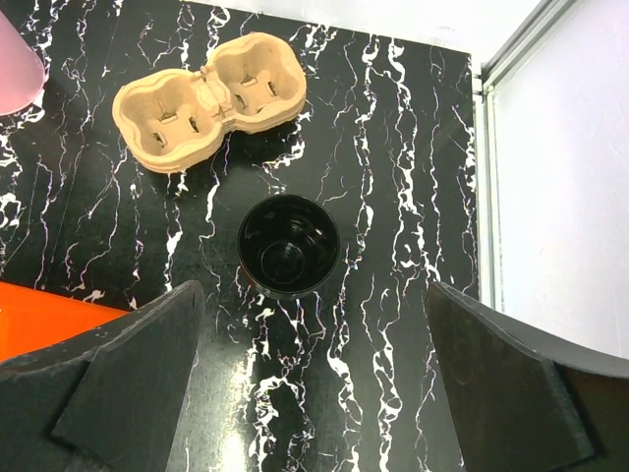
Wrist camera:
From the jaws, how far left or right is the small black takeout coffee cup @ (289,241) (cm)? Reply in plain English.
The left/right displacement of the small black takeout coffee cup @ (289,241) relative to the tool tip is 2.9 centimeters to the left.

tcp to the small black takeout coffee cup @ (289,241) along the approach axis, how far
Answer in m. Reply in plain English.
In the pointing direction, the distance still to close between the jaws and the small black takeout coffee cup @ (289,241) is 0.187 meters.

